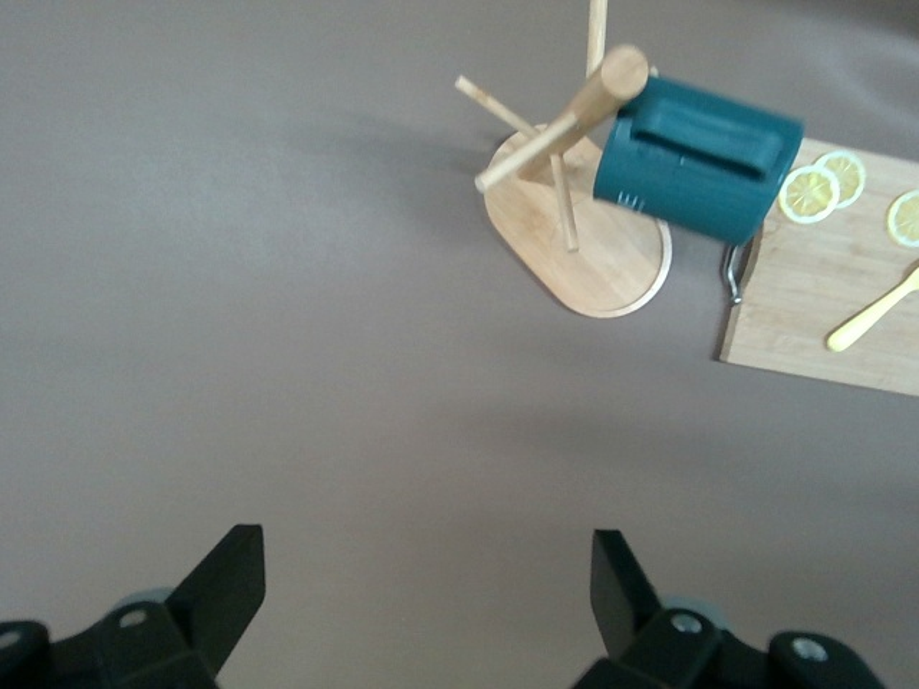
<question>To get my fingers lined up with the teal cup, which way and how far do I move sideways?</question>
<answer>Right 13.6 centimeters</answer>
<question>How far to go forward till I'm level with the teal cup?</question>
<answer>Roughly 15.3 centimeters</answer>
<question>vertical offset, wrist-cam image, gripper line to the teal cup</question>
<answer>Up 15.5 centimeters</answer>
